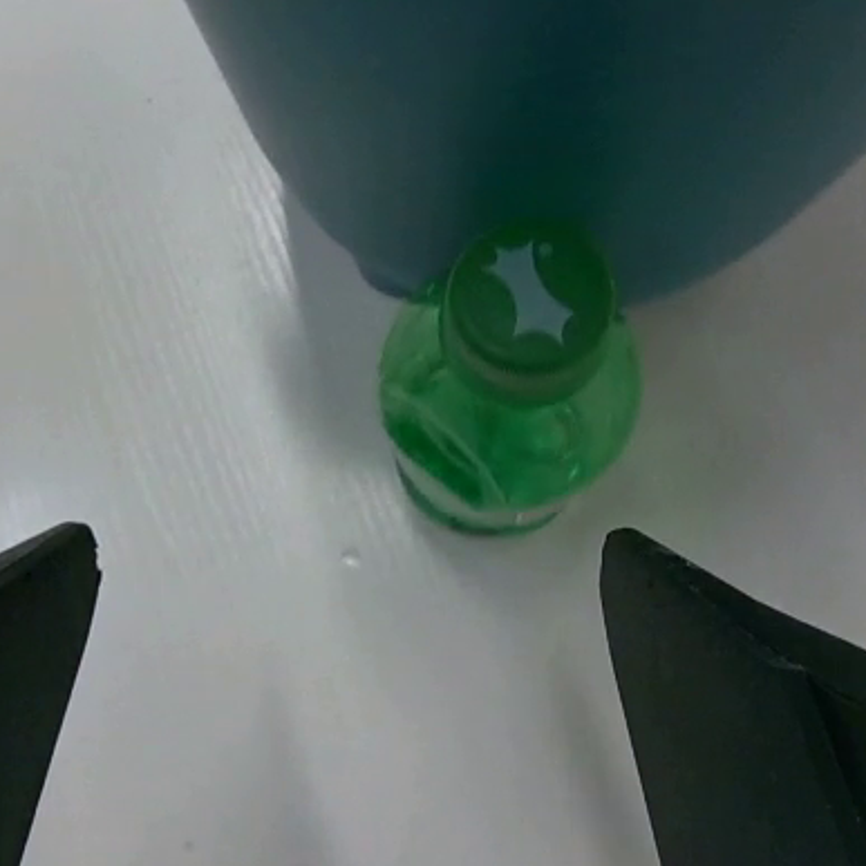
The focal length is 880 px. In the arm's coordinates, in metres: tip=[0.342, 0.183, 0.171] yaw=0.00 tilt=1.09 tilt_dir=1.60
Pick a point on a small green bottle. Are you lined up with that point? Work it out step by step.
Small green bottle: at (513, 408)
Where the gripper would land if lowered vertically: (383, 589)
Offset right in the image ≈ 0.033 m
Offset up in the image ≈ 0.032 m
Image right, in the arm's axes = (cos(yaw), sin(yaw)) = (cos(0.00), sin(0.00)) = (1.000, 0.000)
Image up, in the arm's axes = (-sin(yaw), cos(yaw)) = (0.000, 1.000)
Move = offset right × image right + offset up × image up = 0.033 × (1.000, 0.000) + 0.032 × (0.000, 1.000) = (0.033, 0.032) m
New position = tip + move = (0.342, 0.183) + (0.033, 0.032) = (0.375, 0.215) m
Distance to move = √(0.033² + 0.032²) = 0.046 m
Lined up (within 0.02 m)? 0.046 ≥ 0.02, so no
